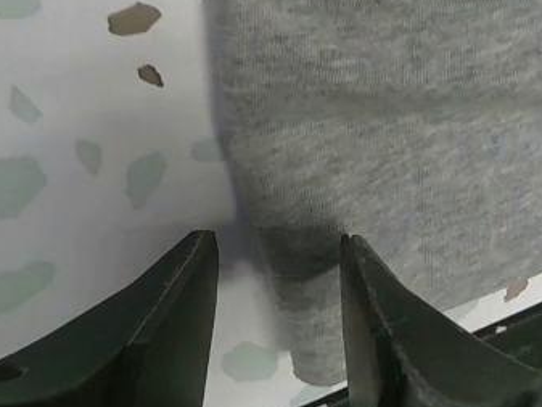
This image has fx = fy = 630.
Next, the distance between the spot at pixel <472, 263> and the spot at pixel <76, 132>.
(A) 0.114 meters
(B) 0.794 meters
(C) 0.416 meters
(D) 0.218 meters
A
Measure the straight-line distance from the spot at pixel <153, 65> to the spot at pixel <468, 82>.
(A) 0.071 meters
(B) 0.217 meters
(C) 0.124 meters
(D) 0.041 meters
A
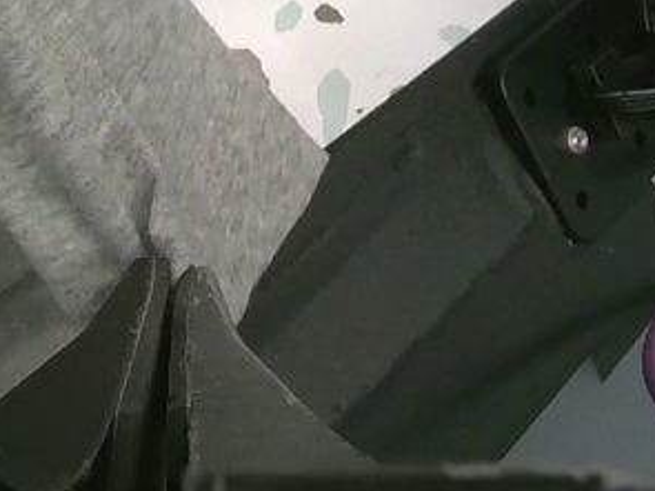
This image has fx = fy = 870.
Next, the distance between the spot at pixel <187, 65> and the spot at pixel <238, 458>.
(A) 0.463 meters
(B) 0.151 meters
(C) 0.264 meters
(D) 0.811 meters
B
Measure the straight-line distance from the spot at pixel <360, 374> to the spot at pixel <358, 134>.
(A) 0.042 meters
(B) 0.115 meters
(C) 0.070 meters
C
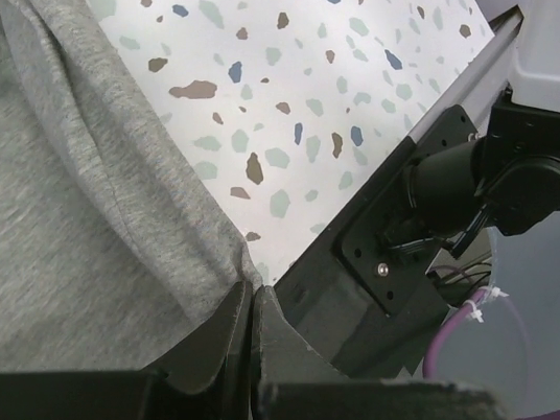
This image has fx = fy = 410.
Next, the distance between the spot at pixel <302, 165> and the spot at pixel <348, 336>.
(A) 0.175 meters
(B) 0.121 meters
B
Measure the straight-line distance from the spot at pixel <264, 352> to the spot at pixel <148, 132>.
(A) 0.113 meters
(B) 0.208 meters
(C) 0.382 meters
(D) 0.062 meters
A
